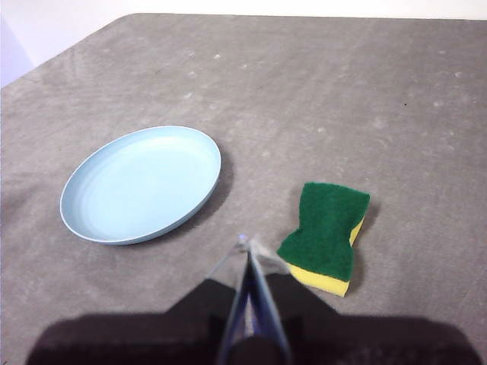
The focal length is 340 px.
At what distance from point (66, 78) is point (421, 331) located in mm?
845

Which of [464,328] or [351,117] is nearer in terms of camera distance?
[464,328]

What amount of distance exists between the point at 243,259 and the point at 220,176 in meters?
0.337

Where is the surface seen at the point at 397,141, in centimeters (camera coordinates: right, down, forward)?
(18.6, -5.0, 43.1)

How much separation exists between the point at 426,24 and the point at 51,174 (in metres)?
0.691

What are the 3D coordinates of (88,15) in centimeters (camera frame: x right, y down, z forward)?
(-47.1, -48.4, 100.3)

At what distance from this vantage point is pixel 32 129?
61.0cm

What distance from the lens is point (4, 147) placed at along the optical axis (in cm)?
58.1

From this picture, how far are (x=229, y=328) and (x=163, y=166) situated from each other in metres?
0.404

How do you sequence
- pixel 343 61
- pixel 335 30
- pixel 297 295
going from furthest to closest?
pixel 335 30, pixel 343 61, pixel 297 295

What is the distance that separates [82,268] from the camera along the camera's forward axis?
1.235ft

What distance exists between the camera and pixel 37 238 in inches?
16.48

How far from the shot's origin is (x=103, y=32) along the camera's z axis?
0.914 metres

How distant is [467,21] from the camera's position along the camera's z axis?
62.3cm

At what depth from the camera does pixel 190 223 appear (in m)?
0.395

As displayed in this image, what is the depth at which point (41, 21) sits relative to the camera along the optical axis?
1023 millimetres

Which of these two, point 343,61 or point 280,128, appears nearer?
point 280,128
